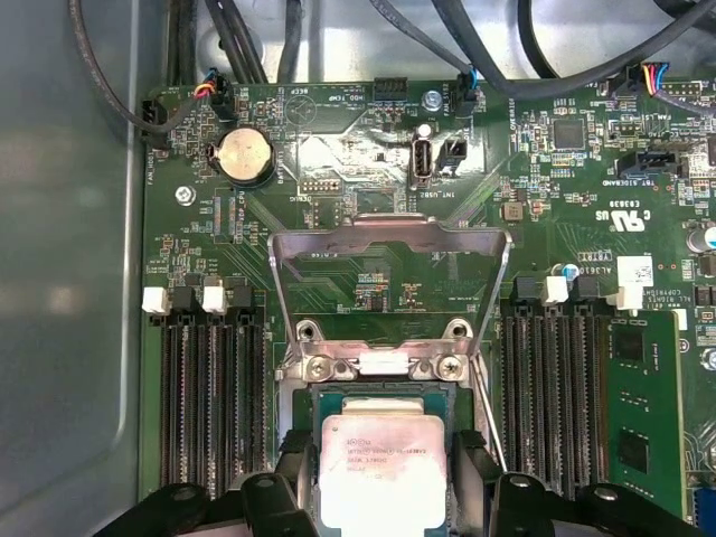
[request] What's the camera depth reading for the case wall seen at (67,281) in m? No need to be exact.
[reply] 0.13
[request] Distance of the thin metal locking lever seen at (489,420) relative to pixel (247,181) in m? No need to be exact.
[reply] 0.12
[request] The thin metal locking lever seen at (489,420) closer than 0.3 m to the lens?
[reply] yes
[request] Find out if pixel (486,172) is farther than 0.39 m from the camera
[reply] no
[request] How far does the camera sit from pixel (418,374) in m? No need to be exact.
[reply] 0.16
[request] Compute the depth of pixel (184,215) in camera coordinates. In m, please. No need to be exact.
[reply] 0.17
[request] I'd like the distance from the camera to pixel (104,250). In m, please. No need to be exact.
[reply] 0.15
